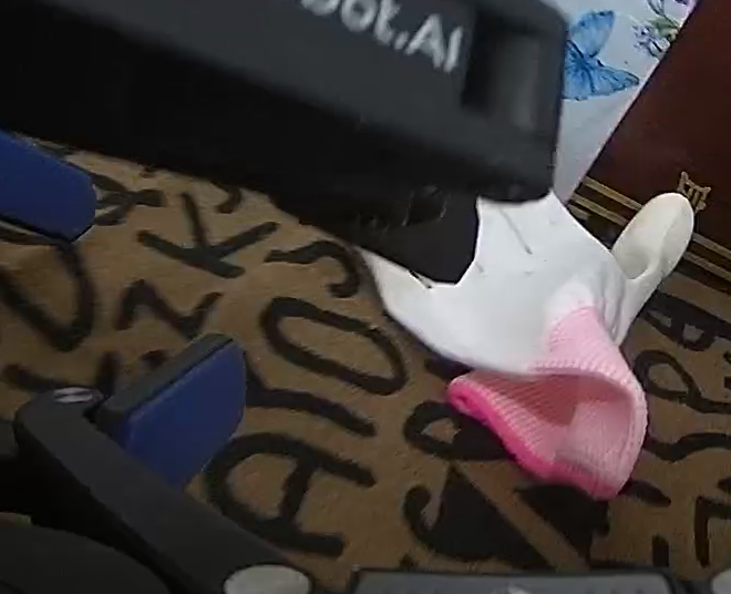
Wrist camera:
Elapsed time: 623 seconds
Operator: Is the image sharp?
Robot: No, somewhat blurry
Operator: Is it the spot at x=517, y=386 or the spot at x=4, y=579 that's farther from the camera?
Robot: The spot at x=517, y=386.
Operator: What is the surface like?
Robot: Brown with black letters
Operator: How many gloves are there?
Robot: One glove
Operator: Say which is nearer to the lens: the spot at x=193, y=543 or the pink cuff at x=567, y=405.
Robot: The spot at x=193, y=543.
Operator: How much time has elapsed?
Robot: 623 seconds have elapsed.
